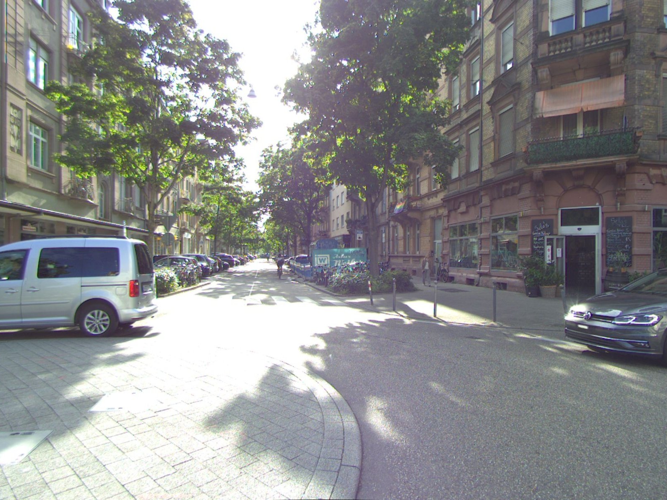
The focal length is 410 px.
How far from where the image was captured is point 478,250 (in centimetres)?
1899

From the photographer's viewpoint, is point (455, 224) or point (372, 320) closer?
point (372, 320)

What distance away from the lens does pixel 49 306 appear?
7136 mm

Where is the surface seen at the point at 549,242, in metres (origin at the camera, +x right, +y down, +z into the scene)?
(7.81, -0.25, 14.97)

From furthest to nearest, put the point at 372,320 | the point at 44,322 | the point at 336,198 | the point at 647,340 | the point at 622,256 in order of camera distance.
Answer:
the point at 336,198
the point at 622,256
the point at 372,320
the point at 44,322
the point at 647,340

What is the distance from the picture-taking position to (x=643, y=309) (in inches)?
232

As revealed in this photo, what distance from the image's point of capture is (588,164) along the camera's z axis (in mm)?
14452

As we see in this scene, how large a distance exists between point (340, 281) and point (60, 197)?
1451 cm

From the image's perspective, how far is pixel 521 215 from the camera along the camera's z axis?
628 inches

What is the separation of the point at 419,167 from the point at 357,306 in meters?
16.4

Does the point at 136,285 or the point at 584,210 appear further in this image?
the point at 584,210

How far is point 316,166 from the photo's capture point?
1934 centimetres

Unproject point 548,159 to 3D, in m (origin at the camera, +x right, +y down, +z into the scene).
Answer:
(7.54, -3.05, 14.51)

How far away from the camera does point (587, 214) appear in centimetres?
1477

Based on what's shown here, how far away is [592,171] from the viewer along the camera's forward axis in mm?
14426

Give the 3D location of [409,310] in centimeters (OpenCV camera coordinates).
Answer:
(216, 166, 1171)

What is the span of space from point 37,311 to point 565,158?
50.9 feet

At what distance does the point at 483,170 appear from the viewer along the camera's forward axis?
18.7 meters

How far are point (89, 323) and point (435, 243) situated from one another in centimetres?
2019

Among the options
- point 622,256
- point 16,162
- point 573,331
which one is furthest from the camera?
point 16,162

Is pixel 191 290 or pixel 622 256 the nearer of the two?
pixel 622 256

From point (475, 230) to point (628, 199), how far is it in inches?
257

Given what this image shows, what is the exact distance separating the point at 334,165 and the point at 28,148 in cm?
1339
